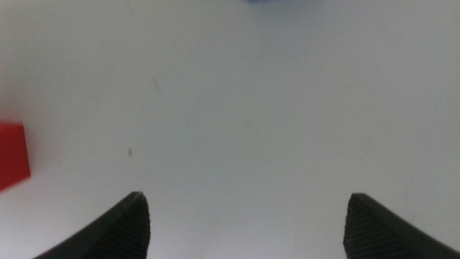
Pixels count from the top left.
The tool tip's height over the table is 12.3 cm.
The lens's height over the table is 23.0 cm.
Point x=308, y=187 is 0.0 cm above the table.
